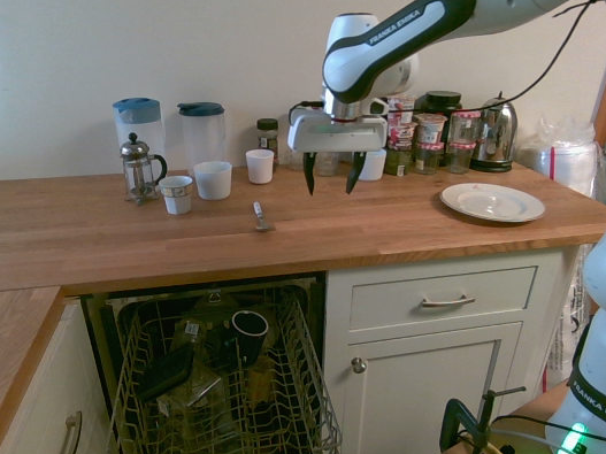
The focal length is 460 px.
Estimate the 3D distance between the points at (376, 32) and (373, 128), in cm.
27.0
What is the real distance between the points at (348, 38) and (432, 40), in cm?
13.2
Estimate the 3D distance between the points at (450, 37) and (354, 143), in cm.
31.8
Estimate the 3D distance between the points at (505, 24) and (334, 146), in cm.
37.6
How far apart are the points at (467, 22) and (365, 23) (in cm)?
22.6
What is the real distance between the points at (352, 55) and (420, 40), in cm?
10.6
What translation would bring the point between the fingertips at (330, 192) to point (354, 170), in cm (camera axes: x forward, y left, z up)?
-2.2, -4.8, 4.4
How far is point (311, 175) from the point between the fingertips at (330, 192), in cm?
7.0
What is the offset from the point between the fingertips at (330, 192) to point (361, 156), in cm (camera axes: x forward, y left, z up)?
-3.4, -6.0, 7.1
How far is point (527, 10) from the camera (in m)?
0.579
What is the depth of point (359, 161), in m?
0.946
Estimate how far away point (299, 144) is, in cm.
88.5
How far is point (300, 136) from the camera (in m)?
0.878
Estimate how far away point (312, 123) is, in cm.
87.2
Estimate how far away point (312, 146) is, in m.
0.894
